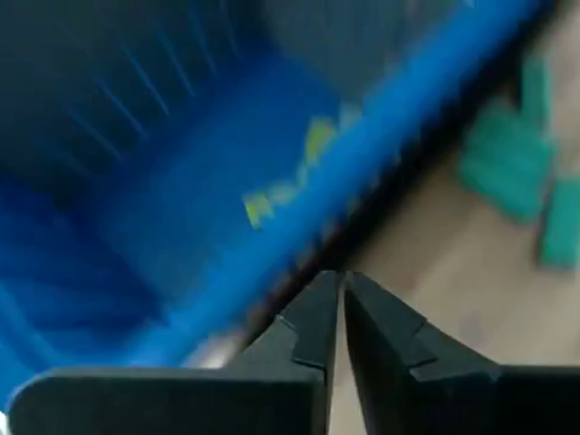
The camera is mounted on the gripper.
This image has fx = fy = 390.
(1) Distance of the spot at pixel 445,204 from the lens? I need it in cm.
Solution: approximately 31.2 centimeters
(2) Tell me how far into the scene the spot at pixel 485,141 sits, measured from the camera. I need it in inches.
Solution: approximately 11.9 inches
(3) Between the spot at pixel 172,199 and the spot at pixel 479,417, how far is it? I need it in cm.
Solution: approximately 31.5 centimeters
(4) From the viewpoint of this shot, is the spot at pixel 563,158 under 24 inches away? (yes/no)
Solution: yes
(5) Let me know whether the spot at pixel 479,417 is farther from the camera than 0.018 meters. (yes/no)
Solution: yes
